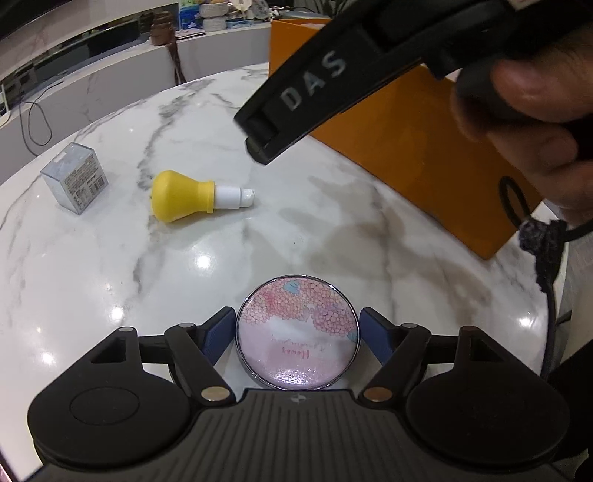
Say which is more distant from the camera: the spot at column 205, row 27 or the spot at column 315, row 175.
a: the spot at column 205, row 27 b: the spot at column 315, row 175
a: the spot at column 205, row 27
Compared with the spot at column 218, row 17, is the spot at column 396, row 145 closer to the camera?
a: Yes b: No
a: Yes
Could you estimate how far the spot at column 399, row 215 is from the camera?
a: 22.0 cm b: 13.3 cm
a: 22.0 cm
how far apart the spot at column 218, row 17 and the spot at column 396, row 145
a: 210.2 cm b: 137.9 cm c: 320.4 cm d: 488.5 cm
b: 137.9 cm
